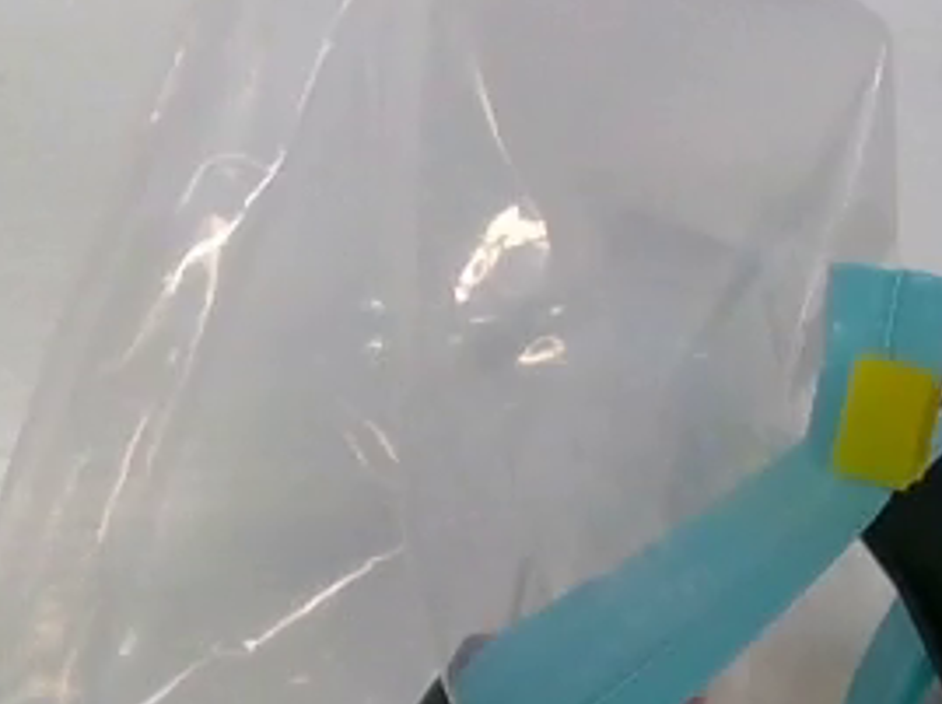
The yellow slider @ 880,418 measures 1.1cm across.
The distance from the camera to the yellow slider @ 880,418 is 16.0cm.
